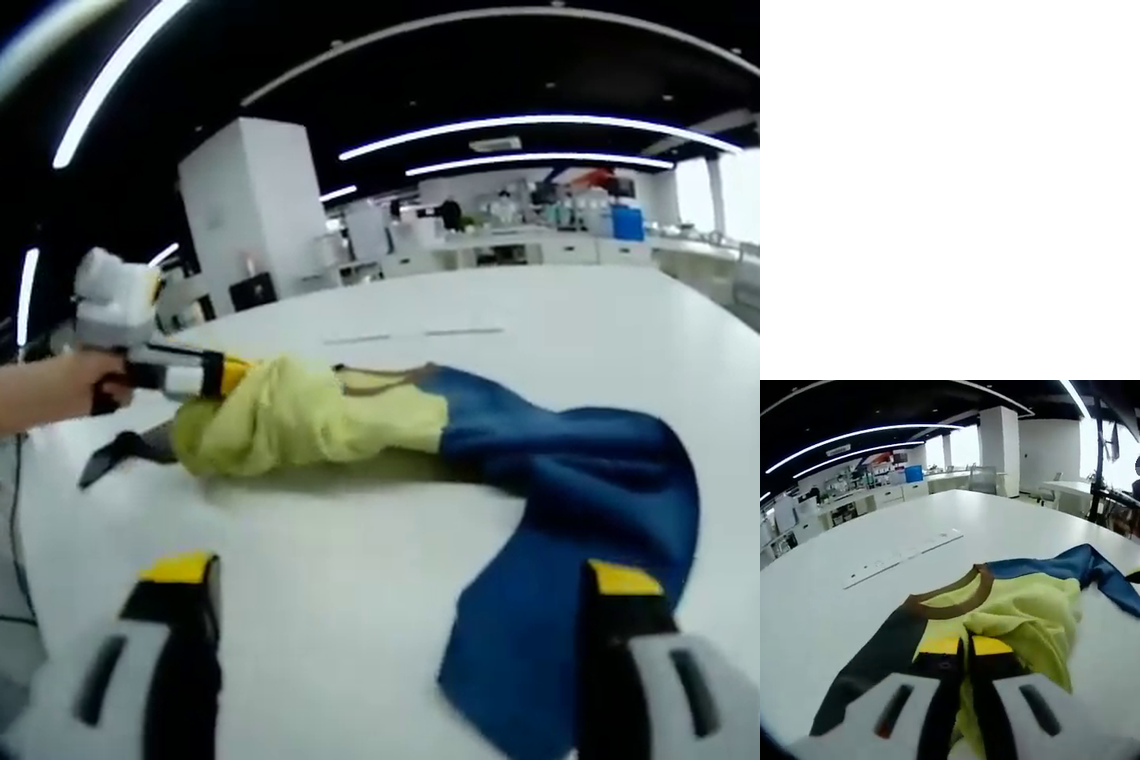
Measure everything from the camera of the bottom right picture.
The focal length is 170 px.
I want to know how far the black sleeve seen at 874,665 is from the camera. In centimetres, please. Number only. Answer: 15.1
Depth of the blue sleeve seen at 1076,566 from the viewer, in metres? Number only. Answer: 0.222
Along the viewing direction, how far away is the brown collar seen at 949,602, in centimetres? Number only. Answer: 22.0
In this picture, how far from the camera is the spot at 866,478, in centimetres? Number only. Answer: 443.9
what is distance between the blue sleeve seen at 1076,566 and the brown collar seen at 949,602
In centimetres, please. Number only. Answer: 21.7
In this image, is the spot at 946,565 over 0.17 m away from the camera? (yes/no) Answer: Yes
